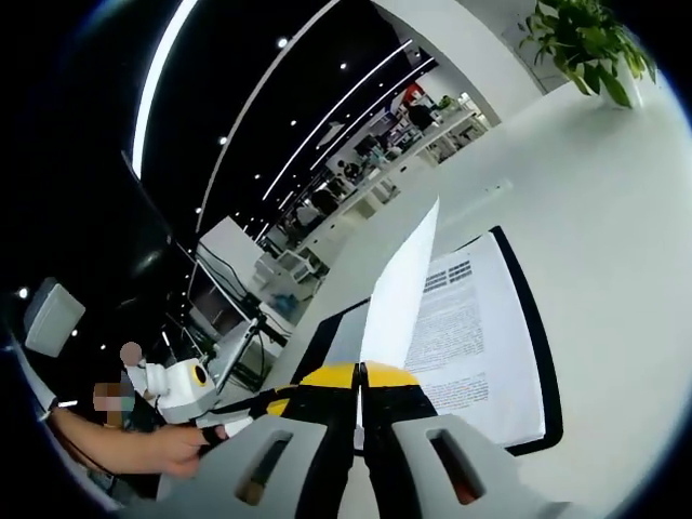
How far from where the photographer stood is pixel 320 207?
187.83 inches

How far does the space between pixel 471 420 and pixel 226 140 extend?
3.482 metres

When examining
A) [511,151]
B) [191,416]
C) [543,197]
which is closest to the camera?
[191,416]

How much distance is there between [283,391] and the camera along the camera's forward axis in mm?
242

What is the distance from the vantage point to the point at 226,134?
8.211 feet

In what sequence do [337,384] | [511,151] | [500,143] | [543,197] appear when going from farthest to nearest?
[500,143] → [511,151] → [543,197] → [337,384]

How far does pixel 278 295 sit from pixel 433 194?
374.5 cm

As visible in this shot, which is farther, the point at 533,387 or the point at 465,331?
the point at 465,331

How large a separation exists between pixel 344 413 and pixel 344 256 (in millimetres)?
899

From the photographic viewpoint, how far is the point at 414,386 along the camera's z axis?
0.082 m

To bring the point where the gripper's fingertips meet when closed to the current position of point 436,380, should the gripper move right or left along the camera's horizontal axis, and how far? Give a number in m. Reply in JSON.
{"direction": "right", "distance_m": 0.079}

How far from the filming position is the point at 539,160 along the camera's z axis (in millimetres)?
323

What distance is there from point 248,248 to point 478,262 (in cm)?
484.4

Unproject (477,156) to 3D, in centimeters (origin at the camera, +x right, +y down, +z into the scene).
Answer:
(41.1, -36.4, 62.9)

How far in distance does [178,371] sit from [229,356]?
0.412 meters

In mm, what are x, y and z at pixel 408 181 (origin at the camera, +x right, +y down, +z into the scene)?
(558, -881, 2265)

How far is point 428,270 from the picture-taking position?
1.205 feet

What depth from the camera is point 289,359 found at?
1.853 ft

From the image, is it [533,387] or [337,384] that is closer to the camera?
[337,384]

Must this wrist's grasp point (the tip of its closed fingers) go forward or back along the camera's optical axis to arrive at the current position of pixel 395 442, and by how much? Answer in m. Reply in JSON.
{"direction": "back", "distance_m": 0.074}

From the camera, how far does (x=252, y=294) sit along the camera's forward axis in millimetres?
4021

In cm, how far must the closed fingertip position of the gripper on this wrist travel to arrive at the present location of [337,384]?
4.3

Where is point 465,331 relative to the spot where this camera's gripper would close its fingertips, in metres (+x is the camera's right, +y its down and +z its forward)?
(0.117, 0.012, 0.097)

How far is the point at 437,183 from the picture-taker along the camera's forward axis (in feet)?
2.432

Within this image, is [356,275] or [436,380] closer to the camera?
[436,380]

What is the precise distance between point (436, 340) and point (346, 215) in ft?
8.757

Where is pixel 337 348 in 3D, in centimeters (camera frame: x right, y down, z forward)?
(-3.4, 16.3, 41.9)
